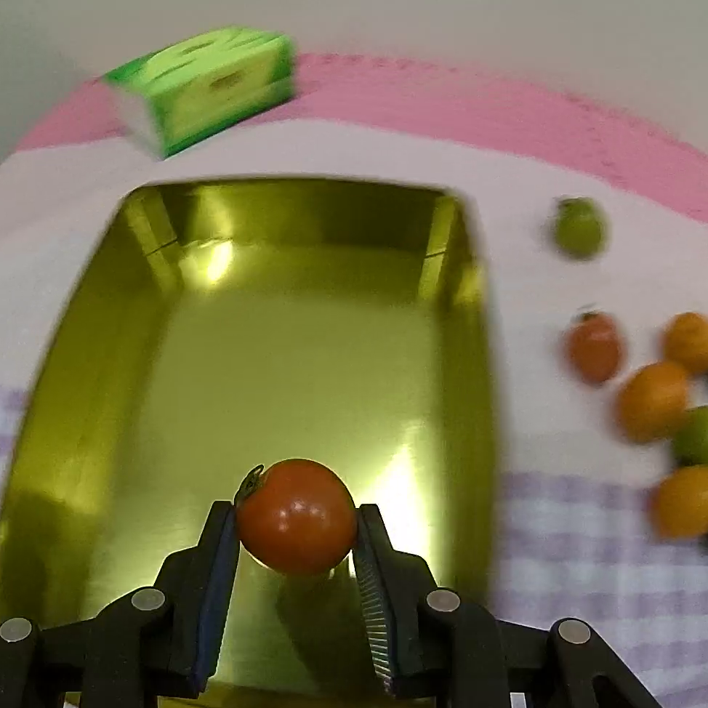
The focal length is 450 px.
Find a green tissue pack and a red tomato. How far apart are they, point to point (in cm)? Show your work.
Green tissue pack: at (211, 88), depth ≈ 26.6 cm
Red tomato: at (295, 515), depth ≈ 11.0 cm
Gap in the image plane ≈ 26.2 cm
Depth gap = 26.6 − 11.0 = 15.6 cm
Distance = √(gap in the image plane² + depth gap²) = √(26.2² + 15.6²) = 30.5 cm
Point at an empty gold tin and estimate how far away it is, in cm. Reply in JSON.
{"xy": [117, 371], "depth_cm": 21.0}
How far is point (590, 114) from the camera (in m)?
0.298
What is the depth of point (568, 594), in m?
0.148
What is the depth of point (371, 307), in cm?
21.5
